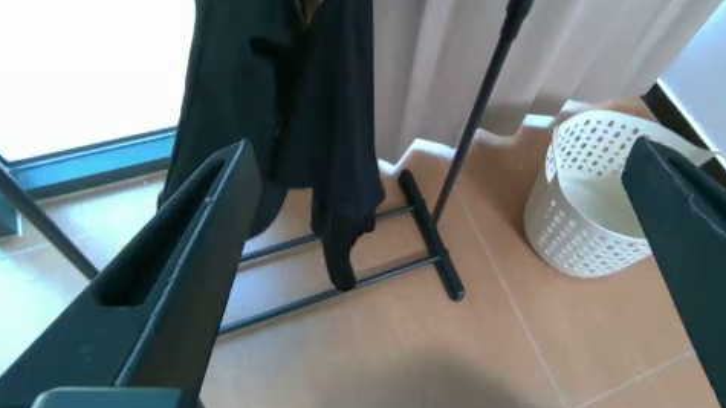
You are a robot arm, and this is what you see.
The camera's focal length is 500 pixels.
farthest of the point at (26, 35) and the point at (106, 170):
The point at (106, 170)
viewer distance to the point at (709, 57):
4.5 ft
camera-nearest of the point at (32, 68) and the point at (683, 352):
The point at (32, 68)
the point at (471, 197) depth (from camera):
4.8 ft
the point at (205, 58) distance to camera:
1.3 ft
